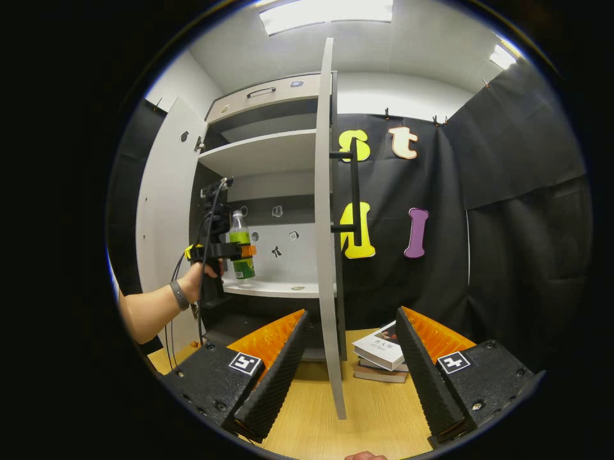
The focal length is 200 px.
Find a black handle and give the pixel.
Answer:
(354, 191)

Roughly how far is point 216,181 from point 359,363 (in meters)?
0.921

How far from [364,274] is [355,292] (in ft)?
0.375

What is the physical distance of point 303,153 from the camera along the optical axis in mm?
596

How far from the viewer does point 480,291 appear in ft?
2.258

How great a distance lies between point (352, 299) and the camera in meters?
0.882

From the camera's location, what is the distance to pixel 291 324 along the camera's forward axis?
0.126m

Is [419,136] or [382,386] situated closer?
[382,386]

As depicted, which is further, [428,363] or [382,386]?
[382,386]

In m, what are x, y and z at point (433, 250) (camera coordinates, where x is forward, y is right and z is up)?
(0.846, 0.649, -0.110)

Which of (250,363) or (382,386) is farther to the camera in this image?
(382,386)

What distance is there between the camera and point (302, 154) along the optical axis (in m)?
0.604

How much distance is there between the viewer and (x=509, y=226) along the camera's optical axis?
504 mm

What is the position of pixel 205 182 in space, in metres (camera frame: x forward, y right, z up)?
(0.661, -0.419, 0.220)

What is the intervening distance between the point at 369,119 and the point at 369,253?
0.889m

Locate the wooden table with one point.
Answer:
(373, 409)

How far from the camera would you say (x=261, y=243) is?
781 millimetres

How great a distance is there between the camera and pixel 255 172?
754mm

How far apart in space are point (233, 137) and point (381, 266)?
3.203ft
